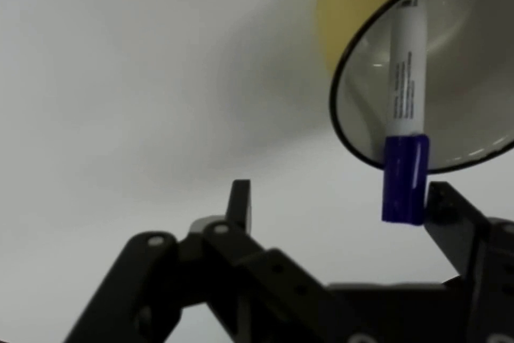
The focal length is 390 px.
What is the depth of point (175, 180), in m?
0.312
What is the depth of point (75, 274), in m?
0.403
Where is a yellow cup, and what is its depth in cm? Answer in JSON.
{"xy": [360, 6], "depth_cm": 14.1}
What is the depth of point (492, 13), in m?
0.180
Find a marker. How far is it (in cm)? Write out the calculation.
Position in the image: (408, 81)
Edge pixels: (388, 108), (424, 110)
Span in pixels = √((424 − 388)² + (110 − 108)²) = 36 px
Physical span ≈ 1.6 cm
Distance from the camera = focal length × physical span ÷ span in pixels = 390 × 1.6 ÷ 36 = 17.3 cm
